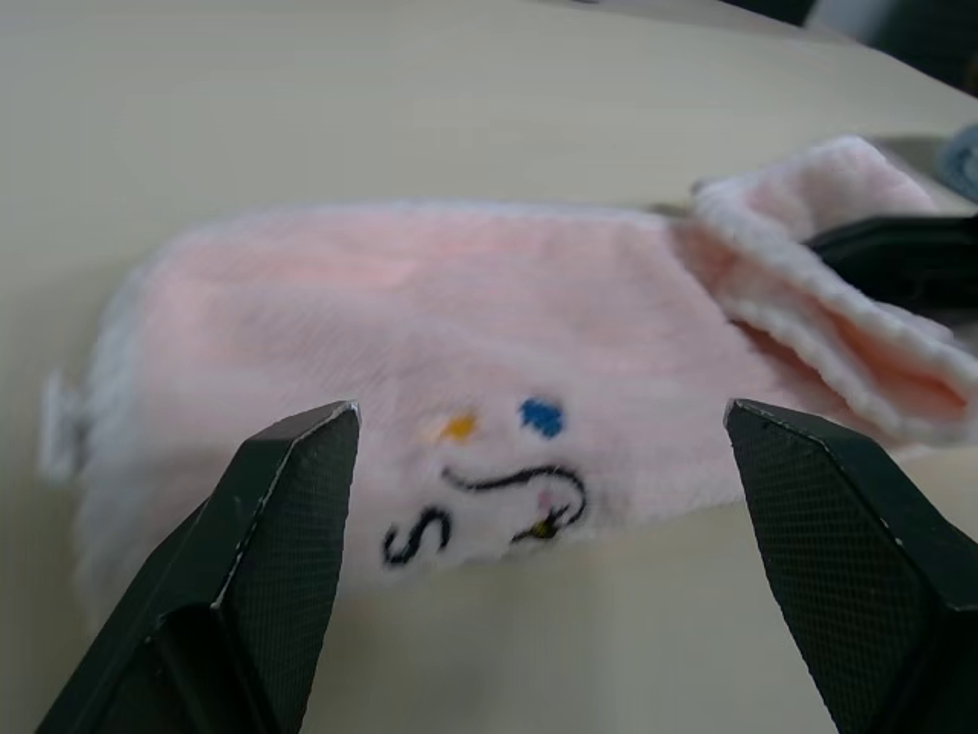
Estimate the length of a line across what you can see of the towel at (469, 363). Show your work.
Real size ≈ 20.2 cm
Opposite edges: (41, 467), (834, 276)
Size in pixels = sqrt((834 - 41)^2 + (467 - 276)^2) = 816 px
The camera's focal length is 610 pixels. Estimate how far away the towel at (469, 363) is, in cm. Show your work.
Depth = focal length * real size / size in pixels = 610 * 20.2 / 816 = 15.1 cm
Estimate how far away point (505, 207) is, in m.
0.199
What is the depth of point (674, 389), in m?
0.169
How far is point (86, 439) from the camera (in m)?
0.114
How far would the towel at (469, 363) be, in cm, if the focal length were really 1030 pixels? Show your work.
Depth = focal length * real size / size in pixels = 1030 * 20.2 / 816 = 25.5 cm
